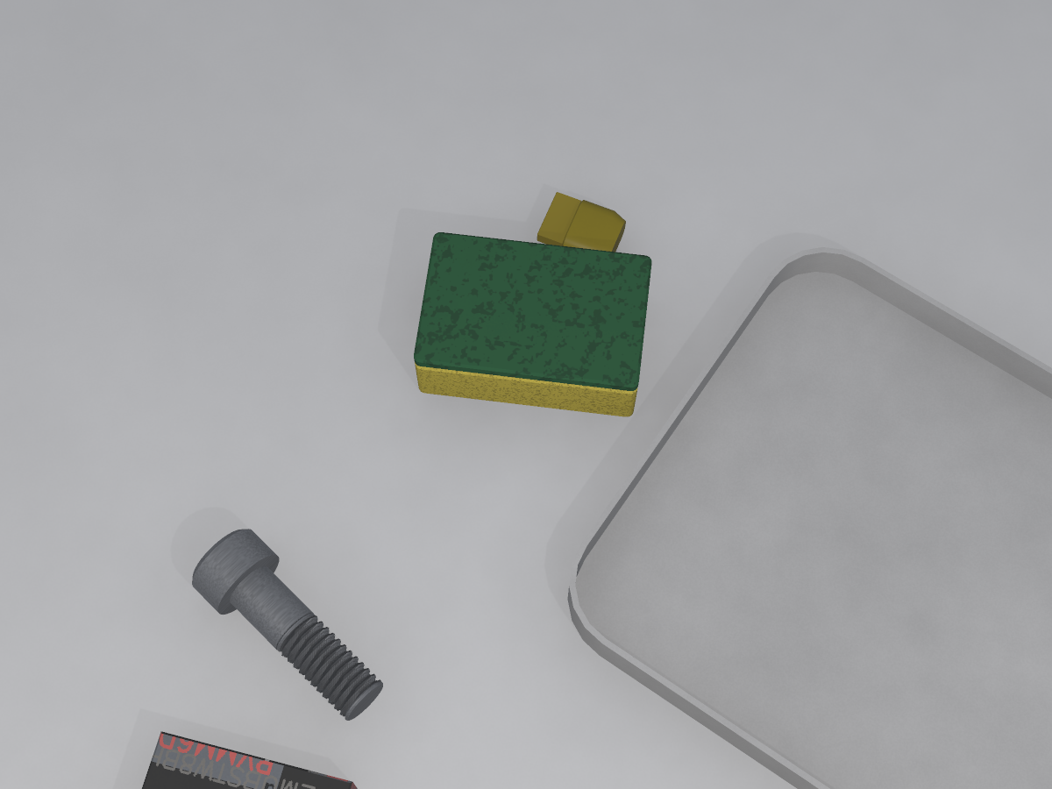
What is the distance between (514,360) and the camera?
621mm

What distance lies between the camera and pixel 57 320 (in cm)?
66.6

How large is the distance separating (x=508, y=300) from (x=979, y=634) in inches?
8.86

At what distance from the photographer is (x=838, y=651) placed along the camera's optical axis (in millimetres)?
611

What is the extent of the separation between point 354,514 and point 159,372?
104 mm

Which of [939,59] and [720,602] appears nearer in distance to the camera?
[720,602]

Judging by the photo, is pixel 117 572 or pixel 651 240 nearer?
pixel 117 572

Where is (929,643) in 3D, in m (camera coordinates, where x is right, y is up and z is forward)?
(0.156, -0.096, 0.613)

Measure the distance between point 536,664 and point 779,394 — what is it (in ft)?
0.490

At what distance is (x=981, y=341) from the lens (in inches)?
25.47

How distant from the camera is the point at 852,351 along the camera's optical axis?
658mm

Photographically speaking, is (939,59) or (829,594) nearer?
(829,594)

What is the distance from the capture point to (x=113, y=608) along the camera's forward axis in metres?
0.620

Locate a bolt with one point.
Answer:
(282,619)

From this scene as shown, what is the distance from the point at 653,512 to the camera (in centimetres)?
63.2

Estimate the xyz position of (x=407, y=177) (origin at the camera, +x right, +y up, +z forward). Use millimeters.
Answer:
(-52, 95, 692)

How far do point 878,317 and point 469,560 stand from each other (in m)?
0.200

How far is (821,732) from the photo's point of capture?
60.0 cm
